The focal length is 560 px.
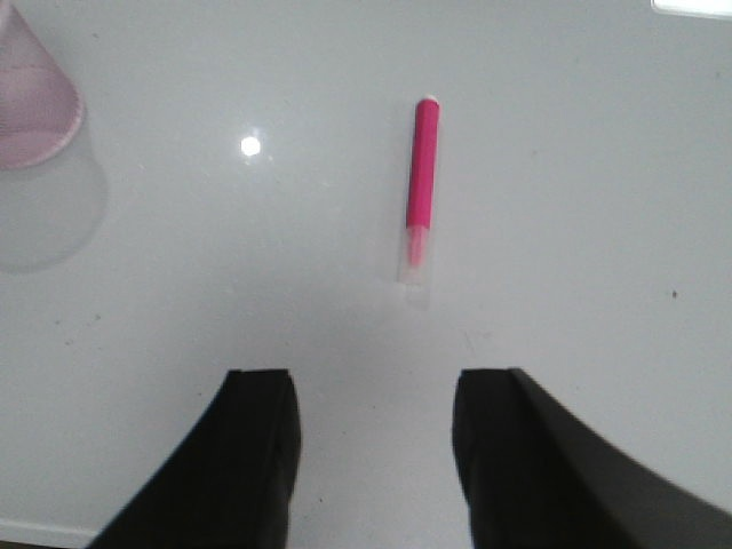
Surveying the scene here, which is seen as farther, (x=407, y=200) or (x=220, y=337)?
(x=407, y=200)

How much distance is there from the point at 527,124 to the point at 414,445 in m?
0.223

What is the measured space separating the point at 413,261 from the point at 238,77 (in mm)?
183

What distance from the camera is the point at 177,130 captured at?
384mm

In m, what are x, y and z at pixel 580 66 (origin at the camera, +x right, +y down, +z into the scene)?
(0.153, -0.137, 0.399)

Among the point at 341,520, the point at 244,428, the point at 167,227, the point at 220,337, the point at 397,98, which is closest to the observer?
the point at 244,428

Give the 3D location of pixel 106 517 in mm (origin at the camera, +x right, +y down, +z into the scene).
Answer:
(-137, 137, 305)

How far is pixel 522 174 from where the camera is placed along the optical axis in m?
0.371

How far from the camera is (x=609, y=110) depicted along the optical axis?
1.268 ft

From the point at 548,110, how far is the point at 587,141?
0.034 m

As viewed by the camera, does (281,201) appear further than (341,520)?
Yes

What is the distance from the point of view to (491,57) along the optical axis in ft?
1.320

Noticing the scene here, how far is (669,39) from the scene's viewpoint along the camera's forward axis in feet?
1.333

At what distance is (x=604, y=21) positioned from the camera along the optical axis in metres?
0.413

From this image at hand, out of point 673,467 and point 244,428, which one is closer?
point 244,428

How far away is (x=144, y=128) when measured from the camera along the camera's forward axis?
38.5 centimetres

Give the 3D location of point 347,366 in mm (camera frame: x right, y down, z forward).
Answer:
(-9, 62, 331)

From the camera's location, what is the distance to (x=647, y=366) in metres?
0.329

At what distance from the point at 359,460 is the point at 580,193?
0.216 m

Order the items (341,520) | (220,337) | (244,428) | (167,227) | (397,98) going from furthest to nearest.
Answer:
(397,98) > (167,227) > (220,337) > (341,520) > (244,428)

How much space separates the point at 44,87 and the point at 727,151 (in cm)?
43.7

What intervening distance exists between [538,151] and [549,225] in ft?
0.176

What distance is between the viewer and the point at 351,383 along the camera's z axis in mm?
328
